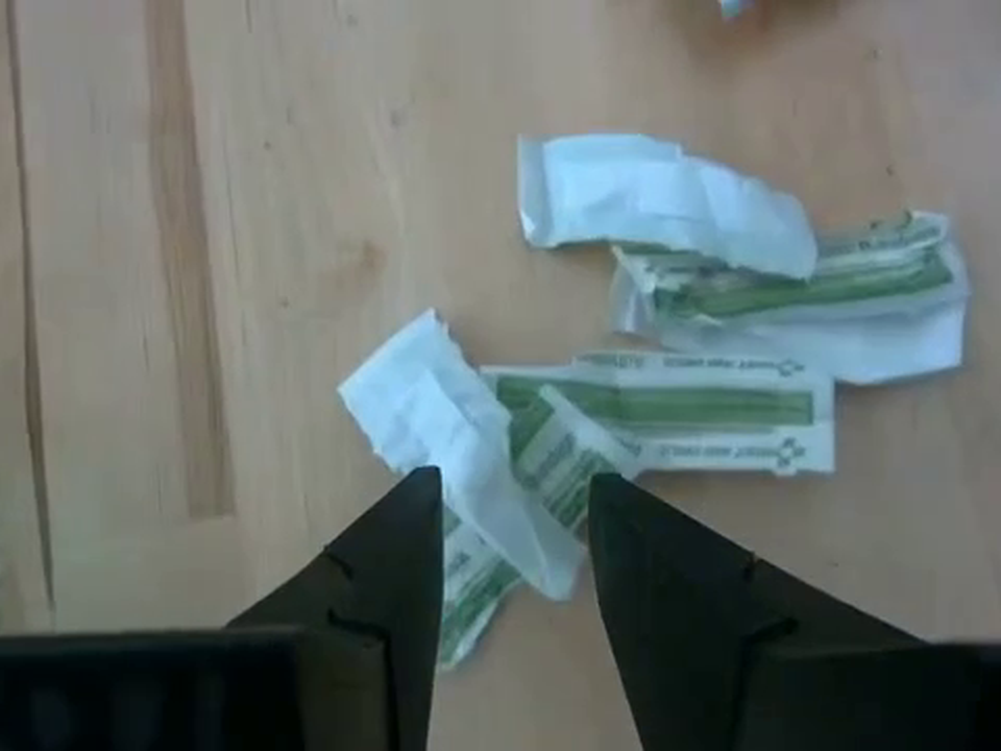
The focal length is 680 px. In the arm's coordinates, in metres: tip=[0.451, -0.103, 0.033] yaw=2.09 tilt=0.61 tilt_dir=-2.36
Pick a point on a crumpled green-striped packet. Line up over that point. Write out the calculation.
Crumpled green-striped packet: at (484, 470)
Spot straight below the gripper: (528, 504)
Error right in the picture ≈ -0.008 m
Error up in the picture ≈ 0.007 m
Picture right, in the arm's axes = (cos(yaw), sin(yaw)) = (cos(2.09), sin(2.09)) = (-0.496, 0.868)
Picture up, in the arm's axes = (-sin(yaw), cos(yaw)) = (-0.868, -0.496)
Move = error right × picture right + error up × picture up = -0.008 × (-0.496, 0.868) + 0.007 × (-0.868, -0.496) = (-0.002, -0.010) m
Target = tip + move = (0.451, -0.103) + (-0.002, -0.010) = (0.449, -0.113) m
Distance to move = √((-0.002)² + (-0.010)²) = 0.010 m
Lined up before the move (within 0.02 m)? 0.010 < 0.02, so yes
